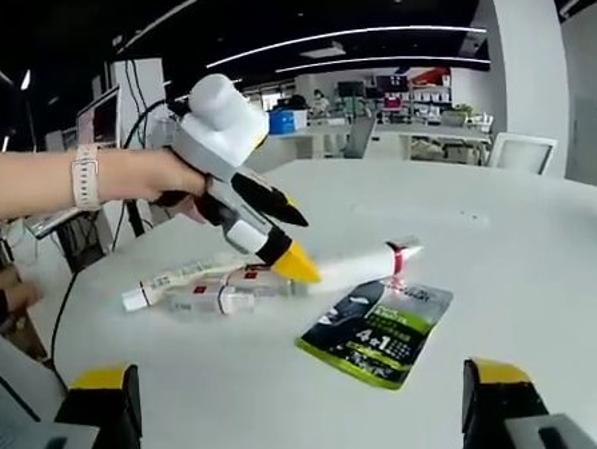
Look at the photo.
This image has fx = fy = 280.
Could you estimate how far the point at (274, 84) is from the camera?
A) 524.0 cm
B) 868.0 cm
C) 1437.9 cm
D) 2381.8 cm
A)
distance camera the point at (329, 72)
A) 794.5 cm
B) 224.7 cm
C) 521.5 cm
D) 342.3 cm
C)
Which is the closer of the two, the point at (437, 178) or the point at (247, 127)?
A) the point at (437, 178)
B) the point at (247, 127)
B)
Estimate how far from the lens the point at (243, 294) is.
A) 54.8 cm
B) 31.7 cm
B)
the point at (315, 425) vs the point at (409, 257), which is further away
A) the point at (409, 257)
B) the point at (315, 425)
A)
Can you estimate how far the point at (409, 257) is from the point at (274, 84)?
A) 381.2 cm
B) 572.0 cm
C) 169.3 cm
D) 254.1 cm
B)
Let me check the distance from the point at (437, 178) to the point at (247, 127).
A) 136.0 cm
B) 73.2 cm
B)
